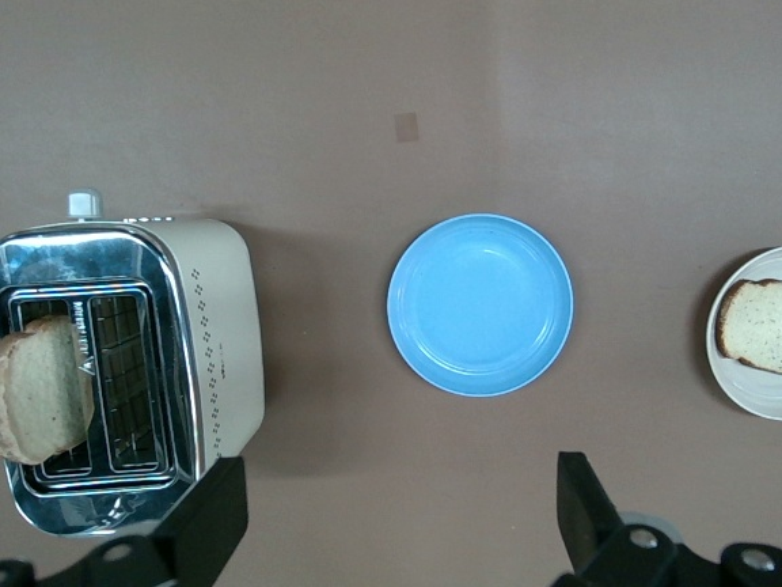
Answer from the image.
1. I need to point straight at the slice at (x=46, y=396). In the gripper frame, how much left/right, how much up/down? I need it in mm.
282 millimeters to the left and 54 millimeters down.
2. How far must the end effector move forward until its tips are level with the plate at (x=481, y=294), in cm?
About 41 centimeters.
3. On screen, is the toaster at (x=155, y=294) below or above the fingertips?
Above.
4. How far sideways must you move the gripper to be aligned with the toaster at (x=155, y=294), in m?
0.20 meters to the left.
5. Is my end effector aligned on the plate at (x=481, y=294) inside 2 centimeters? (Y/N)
N.
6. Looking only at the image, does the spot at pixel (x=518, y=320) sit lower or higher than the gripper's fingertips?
Higher.
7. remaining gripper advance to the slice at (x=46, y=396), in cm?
About 22 centimeters.
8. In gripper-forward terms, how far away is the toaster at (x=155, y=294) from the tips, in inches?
About 9 inches.
